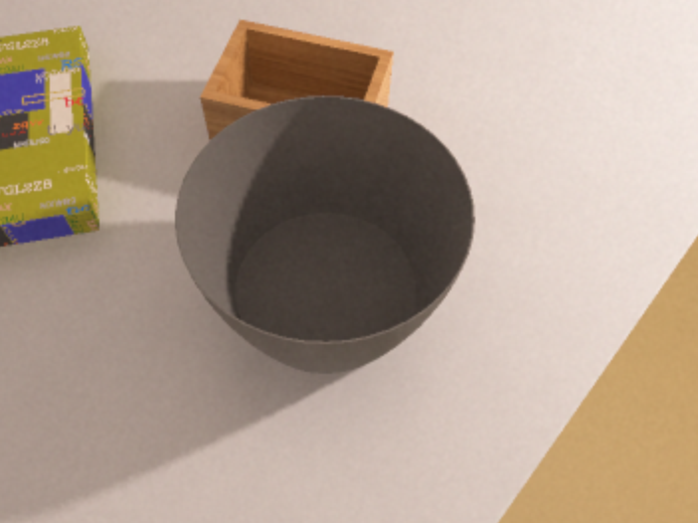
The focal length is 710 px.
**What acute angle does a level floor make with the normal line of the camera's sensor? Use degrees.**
59

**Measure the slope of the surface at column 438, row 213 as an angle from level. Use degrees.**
77

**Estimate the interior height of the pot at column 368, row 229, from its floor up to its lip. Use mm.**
81

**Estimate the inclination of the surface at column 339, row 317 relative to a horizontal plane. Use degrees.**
0

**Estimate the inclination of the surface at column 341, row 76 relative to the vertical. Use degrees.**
0

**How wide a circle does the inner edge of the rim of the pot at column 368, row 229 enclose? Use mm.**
147

